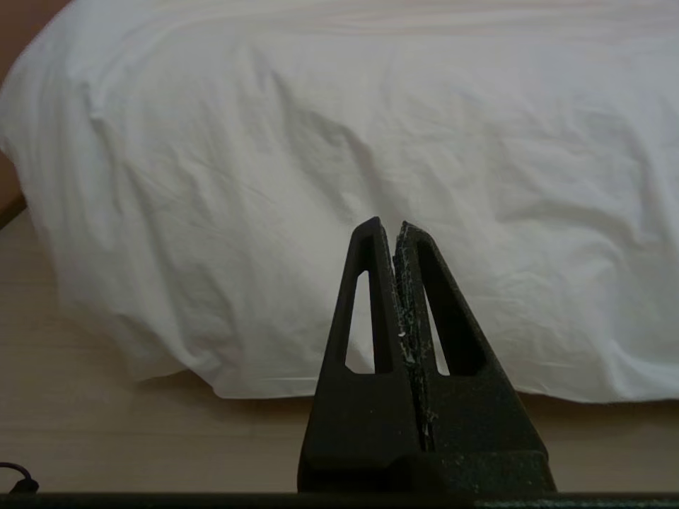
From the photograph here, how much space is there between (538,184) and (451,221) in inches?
4.26

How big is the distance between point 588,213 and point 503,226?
98mm

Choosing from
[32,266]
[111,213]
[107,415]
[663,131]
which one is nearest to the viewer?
[663,131]

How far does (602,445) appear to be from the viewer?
767 mm

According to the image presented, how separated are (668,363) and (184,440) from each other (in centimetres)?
75.7

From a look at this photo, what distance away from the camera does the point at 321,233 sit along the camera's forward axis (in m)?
0.550

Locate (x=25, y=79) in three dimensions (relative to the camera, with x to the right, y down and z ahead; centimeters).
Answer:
(-41.6, -23.2, 62.2)

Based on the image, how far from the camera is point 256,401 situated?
33.84 inches

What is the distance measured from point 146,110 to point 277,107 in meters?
0.160

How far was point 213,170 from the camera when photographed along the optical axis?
1.818 feet

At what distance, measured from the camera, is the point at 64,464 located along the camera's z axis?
77.8 cm

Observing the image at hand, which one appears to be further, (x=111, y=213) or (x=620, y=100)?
(x=111, y=213)

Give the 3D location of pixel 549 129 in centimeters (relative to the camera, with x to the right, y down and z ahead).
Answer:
(23.9, -14.3, 50.6)

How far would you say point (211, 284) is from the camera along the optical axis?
23.04 inches

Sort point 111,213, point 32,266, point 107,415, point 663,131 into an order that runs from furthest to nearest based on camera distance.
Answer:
point 32,266 → point 107,415 → point 111,213 → point 663,131

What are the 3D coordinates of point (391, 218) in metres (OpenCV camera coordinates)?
(0.062, -0.042, 0.536)

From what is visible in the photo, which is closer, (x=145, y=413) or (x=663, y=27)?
(x=663, y=27)

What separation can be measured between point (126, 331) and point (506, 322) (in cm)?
51.6

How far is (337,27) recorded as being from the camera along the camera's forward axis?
0.612m

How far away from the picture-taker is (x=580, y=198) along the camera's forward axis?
509 millimetres

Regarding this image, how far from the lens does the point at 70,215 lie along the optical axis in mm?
607

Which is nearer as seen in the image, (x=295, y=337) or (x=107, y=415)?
(x=295, y=337)

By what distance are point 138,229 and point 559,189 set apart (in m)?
0.512
